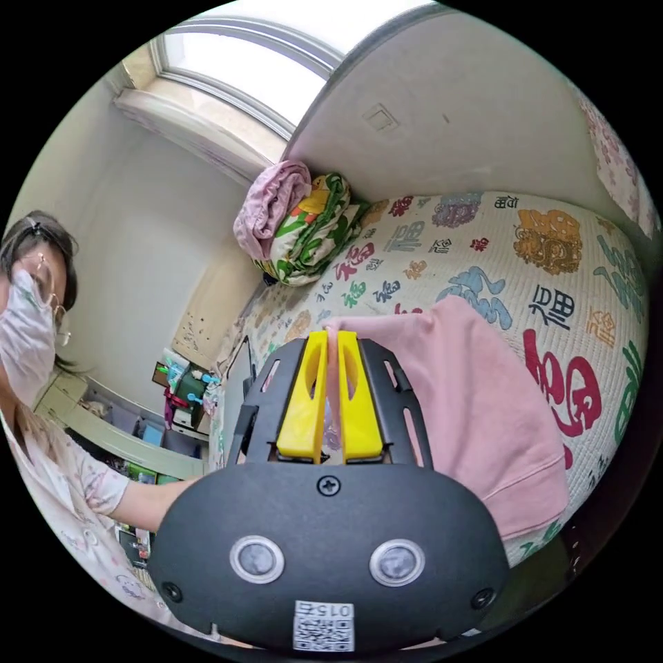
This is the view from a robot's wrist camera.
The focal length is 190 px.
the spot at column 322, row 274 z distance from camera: 3.3 ft
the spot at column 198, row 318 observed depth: 6.0 ft
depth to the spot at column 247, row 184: 4.4 ft
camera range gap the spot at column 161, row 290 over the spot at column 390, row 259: 2.9 ft
